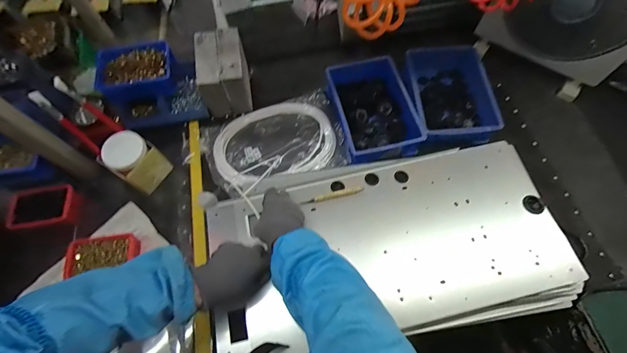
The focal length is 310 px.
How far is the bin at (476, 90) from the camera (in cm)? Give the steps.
Edge pixels: (406, 51), (501, 128)
True size across the view ≈ 35.1 cm
Apparent size = √((501 − 406)² + (128 − 51)²) = 122 px
Depth = focal length × true size ÷ apparent size = 310 × 35.1 ÷ 122 = 89.2 cm
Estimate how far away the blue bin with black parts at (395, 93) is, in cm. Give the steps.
Edge pixels: (355, 62), (387, 158)
True size across the view ≈ 28.6 cm
Apparent size = √((387 − 355)² + (158 − 62)²) = 101 px
Depth = focal length × true size ÷ apparent size = 310 × 28.6 ÷ 101 = 87.8 cm
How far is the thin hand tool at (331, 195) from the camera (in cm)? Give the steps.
Edge pixels: (307, 201), (364, 188)
True size across the view ≈ 12.1 cm
Apparent size = √((364 − 307)² + (201 − 188)²) = 58 px
Depth = focal length × true size ÷ apparent size = 310 × 12.1 ÷ 58 = 64.7 cm
